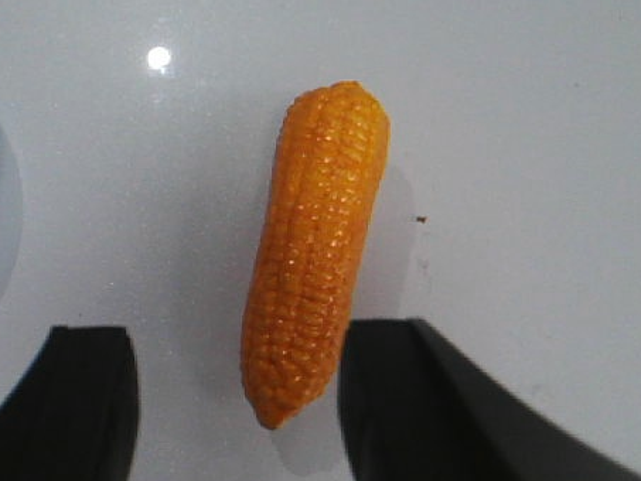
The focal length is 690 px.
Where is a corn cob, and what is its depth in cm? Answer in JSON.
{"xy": [334, 135], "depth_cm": 26.5}
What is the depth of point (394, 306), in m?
0.289
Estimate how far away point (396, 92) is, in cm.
31.9
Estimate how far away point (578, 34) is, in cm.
31.5
